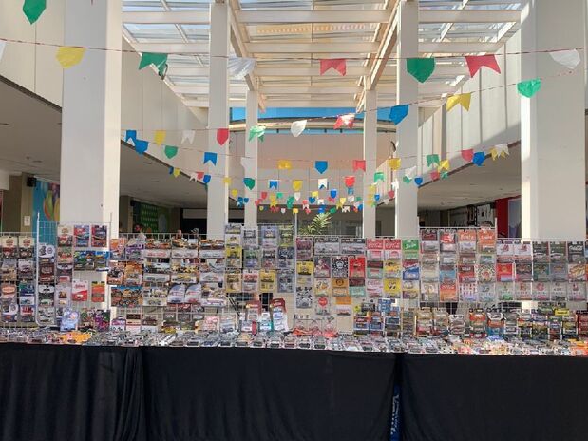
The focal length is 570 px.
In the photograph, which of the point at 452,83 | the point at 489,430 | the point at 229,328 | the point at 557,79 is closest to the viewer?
the point at 489,430

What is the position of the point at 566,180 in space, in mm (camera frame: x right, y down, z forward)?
(2281, -338, 4808)

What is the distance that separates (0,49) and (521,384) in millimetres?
4134

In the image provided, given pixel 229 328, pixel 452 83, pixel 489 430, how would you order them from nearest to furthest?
pixel 489 430, pixel 229 328, pixel 452 83

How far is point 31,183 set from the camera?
13297mm

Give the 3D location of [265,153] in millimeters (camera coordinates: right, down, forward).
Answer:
(-1204, -2824, 24014)

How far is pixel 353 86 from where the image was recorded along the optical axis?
57.5ft

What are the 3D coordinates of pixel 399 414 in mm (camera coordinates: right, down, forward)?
(656, 1209, 3558)

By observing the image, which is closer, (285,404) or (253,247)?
(285,404)

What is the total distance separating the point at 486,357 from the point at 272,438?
140 cm

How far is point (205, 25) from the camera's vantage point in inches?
487

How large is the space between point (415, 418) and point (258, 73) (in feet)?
43.4

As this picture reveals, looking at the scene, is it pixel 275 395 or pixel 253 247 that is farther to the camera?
pixel 253 247

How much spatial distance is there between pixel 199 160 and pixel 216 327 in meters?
11.0

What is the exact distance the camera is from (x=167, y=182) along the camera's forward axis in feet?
50.2

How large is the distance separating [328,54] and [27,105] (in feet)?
29.0

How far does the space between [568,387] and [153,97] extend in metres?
8.52

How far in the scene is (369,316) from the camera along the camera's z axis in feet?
13.3

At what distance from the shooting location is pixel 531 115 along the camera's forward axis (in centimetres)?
490

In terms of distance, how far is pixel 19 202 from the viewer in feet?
42.3

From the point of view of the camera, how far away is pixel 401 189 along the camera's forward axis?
35.6 feet

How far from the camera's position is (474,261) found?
406cm

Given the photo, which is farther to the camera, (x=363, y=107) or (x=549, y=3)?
(x=363, y=107)
